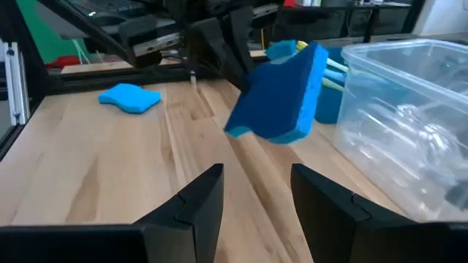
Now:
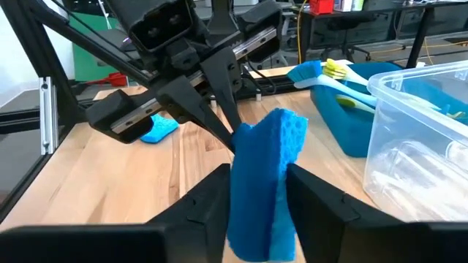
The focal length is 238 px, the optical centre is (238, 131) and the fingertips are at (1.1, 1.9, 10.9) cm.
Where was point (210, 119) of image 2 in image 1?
[230, 57]
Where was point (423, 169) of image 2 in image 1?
[384, 126]
